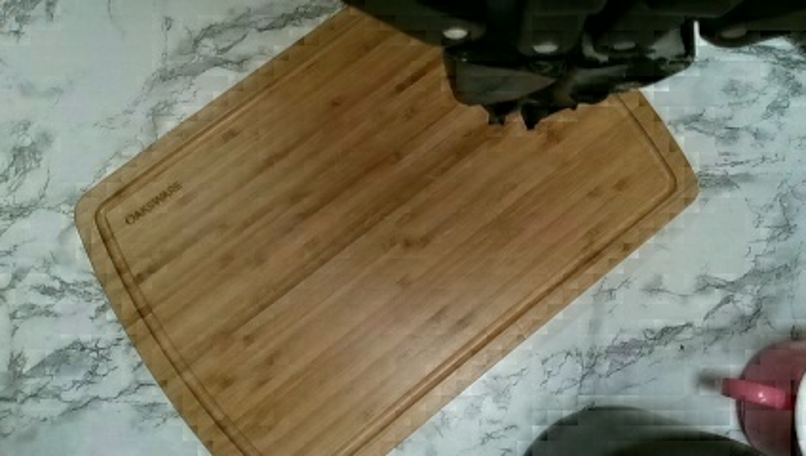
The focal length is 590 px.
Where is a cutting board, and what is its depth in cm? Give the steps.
Position in the image: (381, 257)
Edge pixels: (271, 62), (492, 365)
Size in the image = √((492 − 271)² + (365 − 62)²) = 375 px
Physical size ≈ 29.3 cm
Distance = focal length × physical size ÷ size in the image = 590 × 29.3 ÷ 375 = 46.1 cm
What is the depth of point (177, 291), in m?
0.44
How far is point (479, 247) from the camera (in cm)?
44.0
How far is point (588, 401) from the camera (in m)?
0.43
